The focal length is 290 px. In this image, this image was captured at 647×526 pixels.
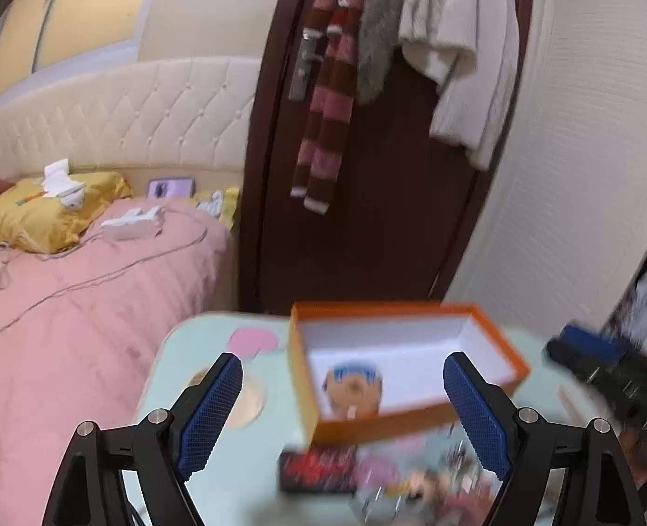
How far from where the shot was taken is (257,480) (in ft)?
0.567

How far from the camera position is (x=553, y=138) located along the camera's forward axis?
0.590 meters

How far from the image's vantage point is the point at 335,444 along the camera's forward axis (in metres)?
0.199

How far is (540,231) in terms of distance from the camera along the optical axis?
657 millimetres

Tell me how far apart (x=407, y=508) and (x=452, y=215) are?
921 millimetres

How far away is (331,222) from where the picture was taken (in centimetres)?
89.5

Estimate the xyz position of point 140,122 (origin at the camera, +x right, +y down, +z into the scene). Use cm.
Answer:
(-55.4, -42.6, 65.8)

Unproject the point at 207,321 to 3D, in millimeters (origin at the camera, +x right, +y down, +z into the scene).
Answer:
(-140, 69, 321)

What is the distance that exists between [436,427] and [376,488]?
0.092 meters

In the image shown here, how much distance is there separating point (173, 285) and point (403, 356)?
404 mm

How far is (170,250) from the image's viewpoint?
0.542 m

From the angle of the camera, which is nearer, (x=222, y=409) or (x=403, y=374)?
(x=222, y=409)

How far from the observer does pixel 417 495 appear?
15.2 centimetres

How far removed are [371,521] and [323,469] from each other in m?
0.063

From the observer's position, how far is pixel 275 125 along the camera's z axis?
2.397 ft

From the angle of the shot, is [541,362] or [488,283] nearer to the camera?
[541,362]

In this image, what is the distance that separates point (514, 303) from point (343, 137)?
699mm

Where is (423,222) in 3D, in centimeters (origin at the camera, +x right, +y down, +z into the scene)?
(33.7, -13.8, 92.1)

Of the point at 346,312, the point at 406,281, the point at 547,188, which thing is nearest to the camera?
the point at 346,312

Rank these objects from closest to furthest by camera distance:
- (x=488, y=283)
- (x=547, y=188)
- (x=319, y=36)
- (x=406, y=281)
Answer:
(x=319, y=36) → (x=547, y=188) → (x=488, y=283) → (x=406, y=281)

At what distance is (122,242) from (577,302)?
1.110m

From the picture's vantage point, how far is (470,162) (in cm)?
76.1

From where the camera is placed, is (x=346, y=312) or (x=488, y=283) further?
(x=488, y=283)
